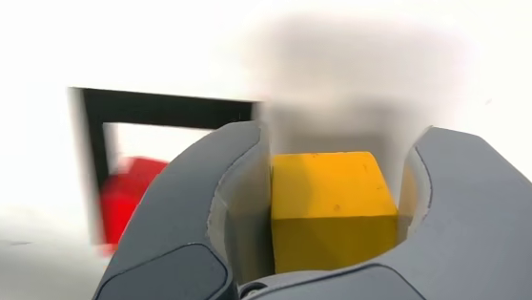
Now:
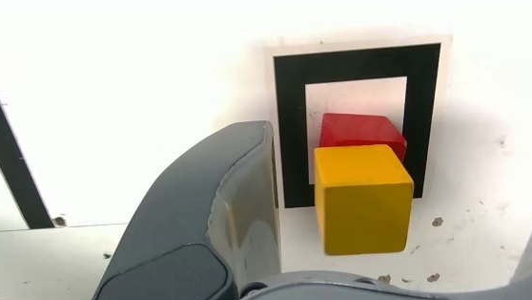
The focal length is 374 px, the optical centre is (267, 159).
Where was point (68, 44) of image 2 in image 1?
out of view
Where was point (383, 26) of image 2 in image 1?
[190, 73]
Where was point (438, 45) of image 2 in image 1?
[251, 103]
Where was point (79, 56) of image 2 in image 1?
out of view
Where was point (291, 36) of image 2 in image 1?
[86, 68]
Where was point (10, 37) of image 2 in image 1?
out of view
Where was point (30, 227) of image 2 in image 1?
out of view
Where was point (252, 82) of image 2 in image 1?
[46, 110]
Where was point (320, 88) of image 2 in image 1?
[124, 128]
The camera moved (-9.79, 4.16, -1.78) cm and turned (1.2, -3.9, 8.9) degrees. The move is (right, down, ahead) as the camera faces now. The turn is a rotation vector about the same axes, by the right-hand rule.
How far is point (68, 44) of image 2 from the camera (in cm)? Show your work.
Match in image 1: out of view, so can't triangulate
Depth by eye ≈ 21.3 cm
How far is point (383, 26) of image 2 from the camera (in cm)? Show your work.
Match in image 1: (190, 73)
Lens distortion: small
With the camera's turn undone = (190, 73) rotated by (-1.2, 3.9, -8.9) degrees = (205, 93)
Disparity in x = 205 - 383 = -178 px
Pixels from centre = 205 - 267 = -62 px
Depth = (focal length * move right - pixels from centre * move ahead) / disparity = (374 * (-9.79) - (-62) * (-1.78)) / (-178) = (-3661.46 - 110.36) / (-178) = -3771.82 / (-178) = 21.2 cm
